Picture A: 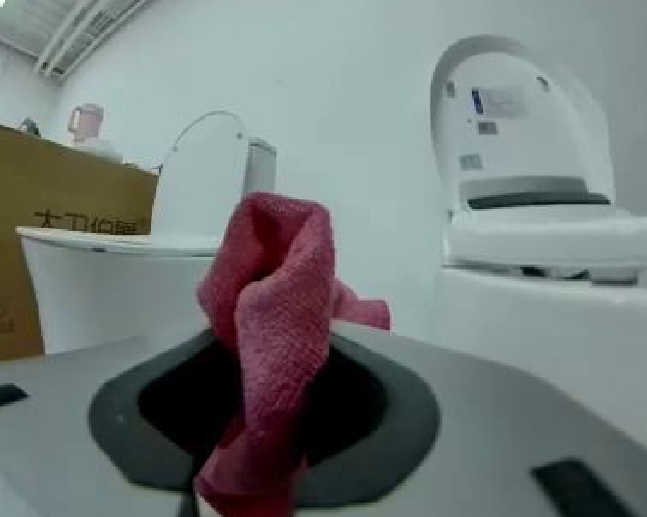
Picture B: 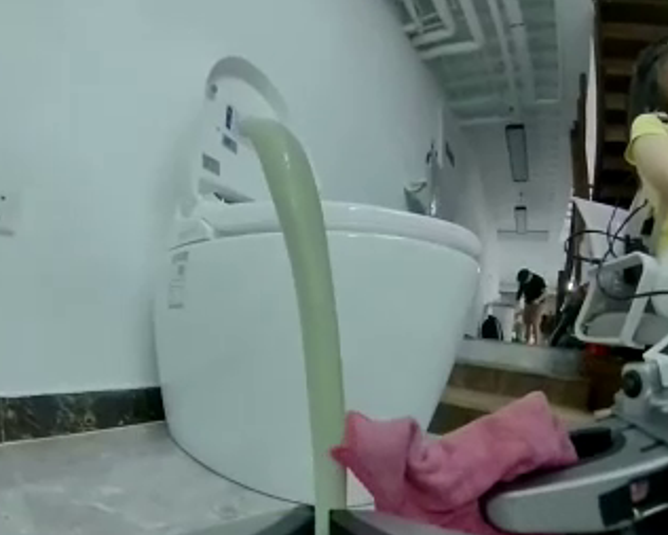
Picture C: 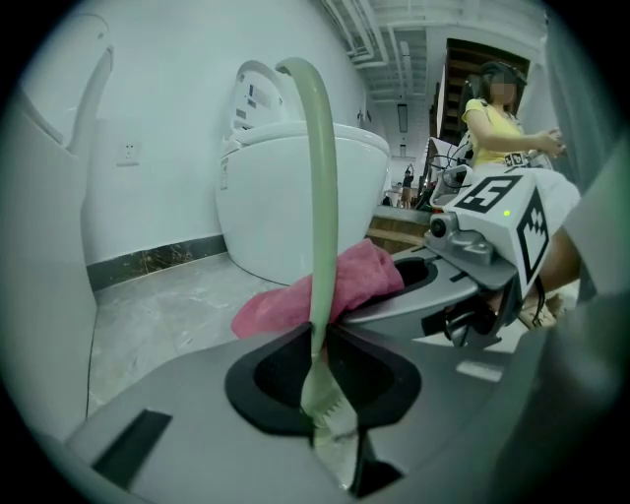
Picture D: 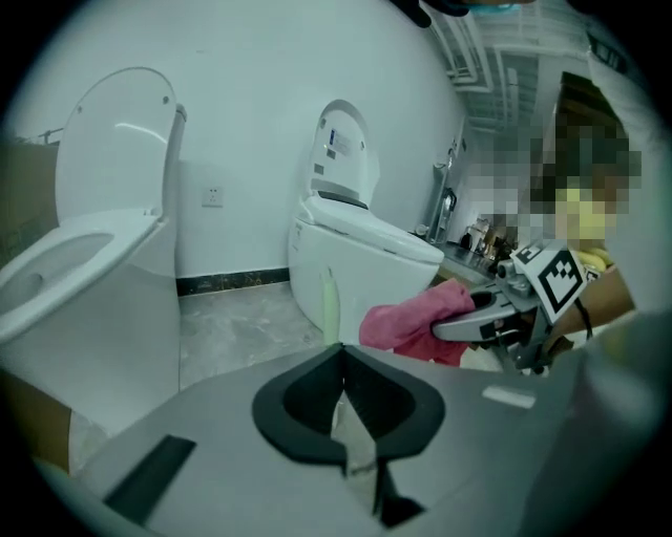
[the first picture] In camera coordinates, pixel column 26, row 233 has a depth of 246 mm.
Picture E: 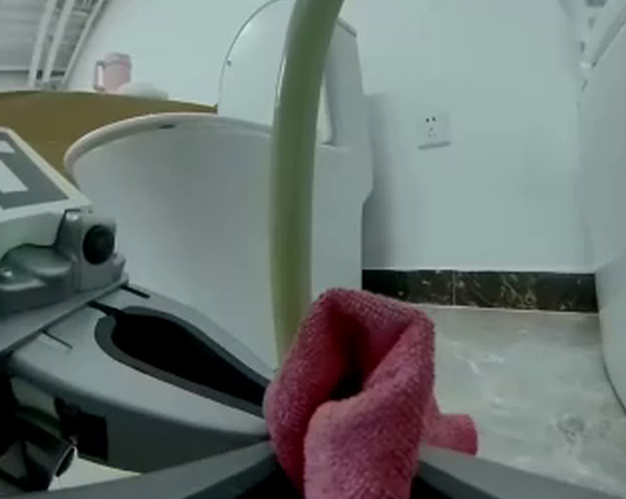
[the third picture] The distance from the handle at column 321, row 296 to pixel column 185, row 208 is 698 mm.
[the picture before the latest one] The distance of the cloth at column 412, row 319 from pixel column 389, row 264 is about 228 mm.
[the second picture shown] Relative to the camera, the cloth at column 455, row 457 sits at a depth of 141 mm.
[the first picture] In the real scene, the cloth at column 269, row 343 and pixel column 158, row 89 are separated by 1710 mm, point to point.
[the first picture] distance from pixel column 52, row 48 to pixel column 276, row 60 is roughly 3546 mm
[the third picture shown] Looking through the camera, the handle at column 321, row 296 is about 104 mm away.
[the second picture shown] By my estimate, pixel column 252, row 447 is 431 mm from the camera.
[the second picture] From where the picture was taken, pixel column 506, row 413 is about 155 mm away.
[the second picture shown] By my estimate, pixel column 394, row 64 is 2032 mm from the camera.
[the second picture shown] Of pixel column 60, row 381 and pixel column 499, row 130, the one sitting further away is pixel column 499, row 130.
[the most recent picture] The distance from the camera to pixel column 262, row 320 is 489 mm.
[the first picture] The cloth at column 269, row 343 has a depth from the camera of 69 mm.
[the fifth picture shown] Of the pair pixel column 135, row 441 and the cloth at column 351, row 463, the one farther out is pixel column 135, row 441.
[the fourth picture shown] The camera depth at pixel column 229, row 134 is 436 mm.
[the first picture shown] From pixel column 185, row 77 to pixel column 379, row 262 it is 1326 mm.
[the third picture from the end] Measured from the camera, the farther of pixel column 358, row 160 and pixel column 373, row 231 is pixel column 373, row 231.
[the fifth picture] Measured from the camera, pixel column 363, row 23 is 782 mm away.
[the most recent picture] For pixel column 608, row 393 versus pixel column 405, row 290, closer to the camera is pixel column 608, row 393.
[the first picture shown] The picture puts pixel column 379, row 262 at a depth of 755 mm.
